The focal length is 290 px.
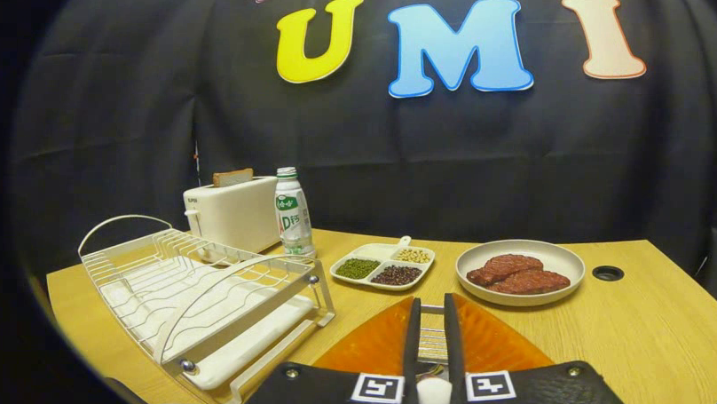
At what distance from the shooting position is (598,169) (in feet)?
1.546

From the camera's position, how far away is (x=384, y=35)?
2.070 feet

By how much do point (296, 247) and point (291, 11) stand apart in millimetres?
821

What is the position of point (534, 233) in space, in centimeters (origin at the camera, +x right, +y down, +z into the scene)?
(39.4, 8.9, 57.1)

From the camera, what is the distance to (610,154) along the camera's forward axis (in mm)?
448

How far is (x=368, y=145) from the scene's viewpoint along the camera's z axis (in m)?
0.710

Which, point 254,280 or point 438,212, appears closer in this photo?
point 254,280

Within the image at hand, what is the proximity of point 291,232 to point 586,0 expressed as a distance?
2.965 ft

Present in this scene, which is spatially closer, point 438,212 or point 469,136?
point 469,136

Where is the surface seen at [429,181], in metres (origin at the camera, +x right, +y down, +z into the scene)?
(0.163, -0.054, 0.662)

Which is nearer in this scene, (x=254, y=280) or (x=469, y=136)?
(x=254, y=280)

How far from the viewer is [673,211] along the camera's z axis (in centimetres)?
36.7

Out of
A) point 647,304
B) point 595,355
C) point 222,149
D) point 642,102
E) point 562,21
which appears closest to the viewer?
point 595,355

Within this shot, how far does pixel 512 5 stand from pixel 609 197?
1.929 ft

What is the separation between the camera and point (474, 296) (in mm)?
360

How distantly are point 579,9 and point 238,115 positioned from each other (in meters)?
1.050

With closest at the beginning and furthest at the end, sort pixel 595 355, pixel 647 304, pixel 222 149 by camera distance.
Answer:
pixel 595 355
pixel 647 304
pixel 222 149

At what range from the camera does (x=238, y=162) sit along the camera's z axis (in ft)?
2.981

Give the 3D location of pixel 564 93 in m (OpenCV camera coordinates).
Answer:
(0.435, -0.274, 0.473)

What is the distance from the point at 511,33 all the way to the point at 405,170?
1.526 feet

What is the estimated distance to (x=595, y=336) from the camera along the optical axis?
201 mm

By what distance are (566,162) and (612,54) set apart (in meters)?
0.336

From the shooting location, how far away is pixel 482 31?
52.5cm
